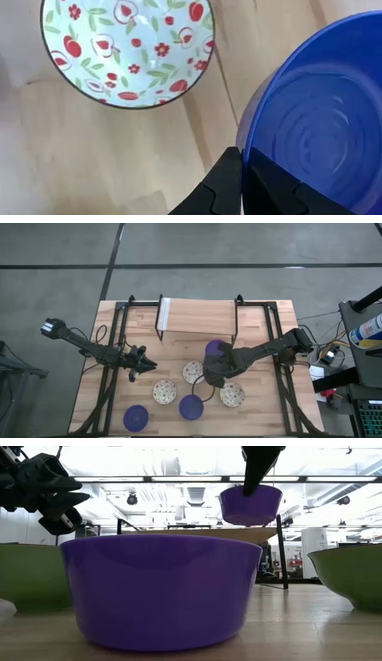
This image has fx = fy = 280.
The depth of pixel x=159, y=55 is 256 millimeters.
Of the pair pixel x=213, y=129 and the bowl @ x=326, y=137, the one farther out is pixel x=213, y=129.
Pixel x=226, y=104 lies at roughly 276 millimeters from the camera.
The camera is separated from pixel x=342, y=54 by 130 millimeters.
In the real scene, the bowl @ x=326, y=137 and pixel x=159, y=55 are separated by 163 millimeters, point to point.
